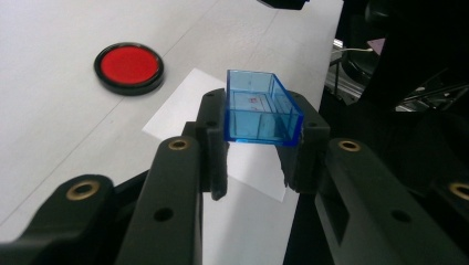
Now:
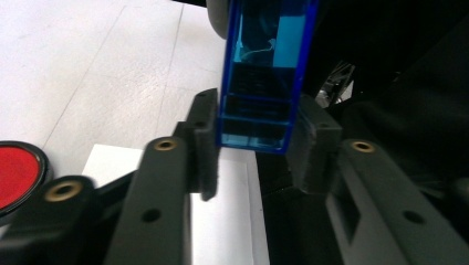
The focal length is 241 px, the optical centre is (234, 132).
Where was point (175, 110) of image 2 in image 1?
[260, 64]
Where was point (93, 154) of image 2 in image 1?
[190, 74]
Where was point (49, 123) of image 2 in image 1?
[168, 44]
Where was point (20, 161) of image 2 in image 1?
[147, 60]
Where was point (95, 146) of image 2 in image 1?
[194, 69]
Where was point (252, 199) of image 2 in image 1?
hidden
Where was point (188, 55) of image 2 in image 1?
[285, 25]
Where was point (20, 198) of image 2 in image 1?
[142, 82]
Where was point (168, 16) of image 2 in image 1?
out of view
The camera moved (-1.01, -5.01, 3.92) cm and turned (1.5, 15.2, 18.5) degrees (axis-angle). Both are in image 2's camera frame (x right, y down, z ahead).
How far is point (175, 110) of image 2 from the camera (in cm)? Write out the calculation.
In image 1: (260, 64)
Lens distortion: small
With the camera's turn undone = (260, 64) rotated by (-1.5, -15.2, -18.5) degrees = (174, 75)
Disparity in y = 75 - 110 = -35 px
Pixels from centre = 75 - 132 = -57 px
Depth = (focal length · move down - pixels from centre · move ahead) / disparity = (241 · (-5.01) - (-57) · 3.92) / (-35) = (-1207.41 - (-223.44)) / (-35) = -983.97 / (-35) = 28.1 cm
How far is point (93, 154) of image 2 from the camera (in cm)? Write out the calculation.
In image 1: (190, 74)
Lens distortion: small
With the camera's turn undone = (190, 74) rotated by (-1.5, -15.2, -18.5) degrees = (103, 105)
Disparity in y = 105 - 154 = -49 px
Pixels from centre = 105 - 132 = -27 px
Depth = (focal length · move down - pixels from centre · move ahead) / disparity = (241 · (-5.01) - (-27) · 3.92) / (-49) = (-1207.41 - (-105.84)) / (-49) = -1101.57 / (-49) = 22.5 cm
